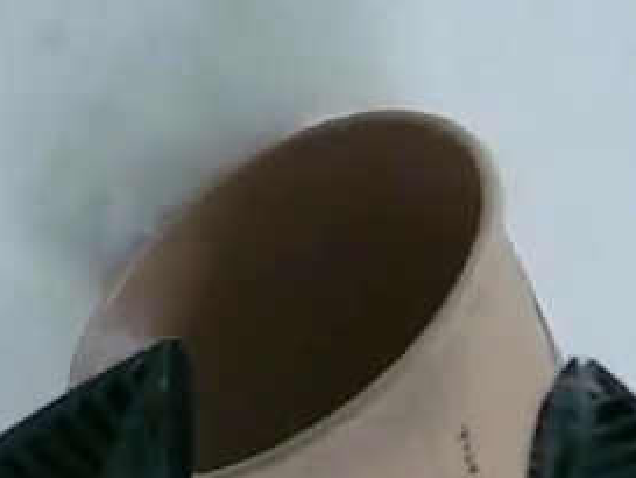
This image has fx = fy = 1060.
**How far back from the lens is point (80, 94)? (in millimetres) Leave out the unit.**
188

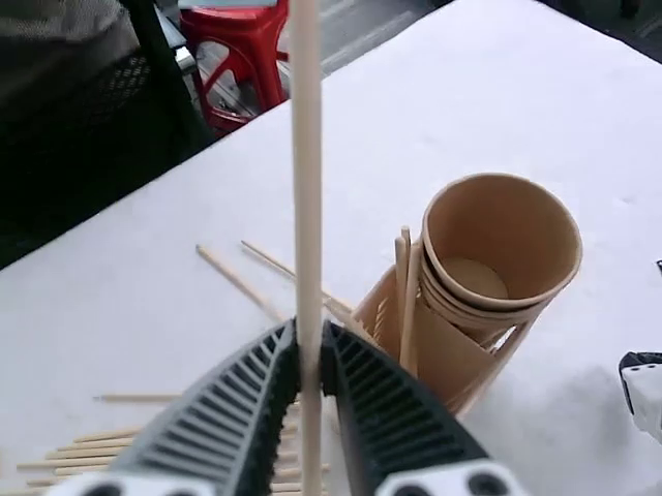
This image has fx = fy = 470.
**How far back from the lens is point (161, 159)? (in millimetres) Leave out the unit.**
778

